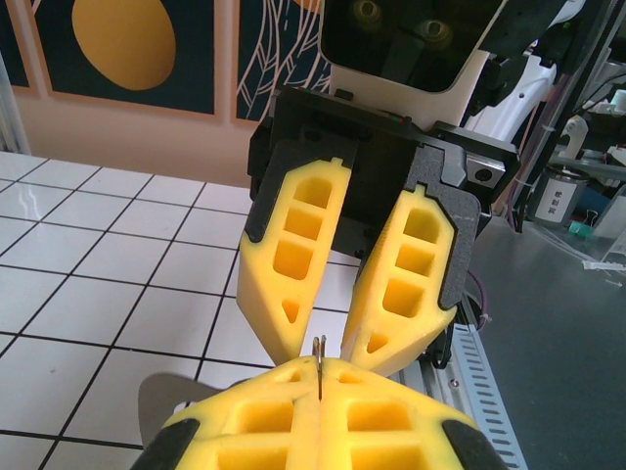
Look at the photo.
**Question:** farther from camera: pixel <71, 361> or pixel <267, 262>?
**Answer:** My answer is pixel <71, 361>.

**Question:** In terms of distance to the camera, which is greater: pixel <566, 175> or pixel <557, 300>?
**Answer:** Pixel <566, 175> is farther.

**Question:** Please report the distance between the lens and pixel <164, 303>. Report lengths in millimetres.
**Answer:** It's roughly 482mm from the lens.

**Question:** Which is at a greater distance from the camera, pixel <67, 153> or pixel <327, 190>?
**Answer:** Probably pixel <67, 153>.

**Question:** How far off is pixel <566, 175> from pixel <71, 361>? Report lengths in millimetres.
**Answer:** It comes to 838mm.

**Question:** What distance separates pixel <164, 303> from pixel <67, 153>? Report lengths in millimetres.
**Answer:** Straight line: 512mm.

**Question:** Pixel <327, 190> and pixel <557, 300>: distance? Report lengths in millimetres.
**Answer:** I'd say 614mm.

